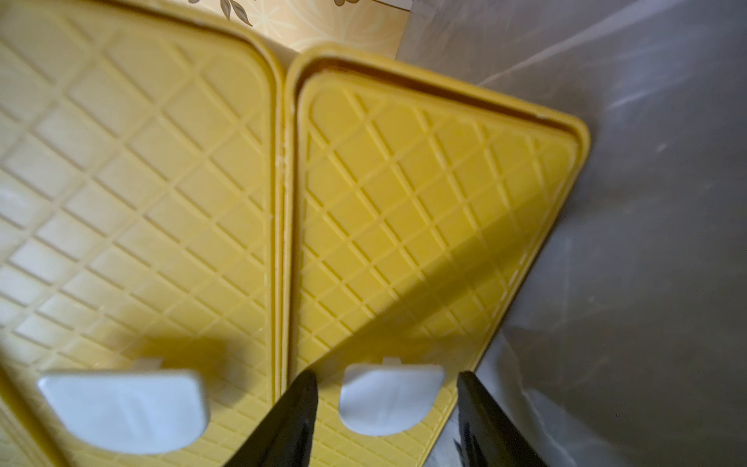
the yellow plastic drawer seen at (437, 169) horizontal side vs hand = right
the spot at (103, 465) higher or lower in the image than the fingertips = lower
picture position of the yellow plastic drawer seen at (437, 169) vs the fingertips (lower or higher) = higher
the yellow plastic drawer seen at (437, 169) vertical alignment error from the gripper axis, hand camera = up 3 inches
